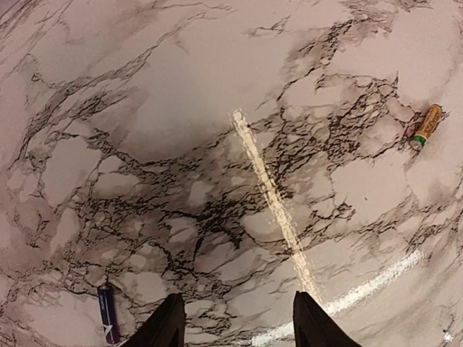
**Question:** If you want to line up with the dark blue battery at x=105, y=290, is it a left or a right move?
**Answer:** left

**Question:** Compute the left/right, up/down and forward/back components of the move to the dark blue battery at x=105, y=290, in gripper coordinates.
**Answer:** left 8.6 centimeters / down 3.4 centimeters / forward 2.7 centimeters

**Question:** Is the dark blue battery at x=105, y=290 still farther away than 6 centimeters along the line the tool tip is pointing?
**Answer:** no

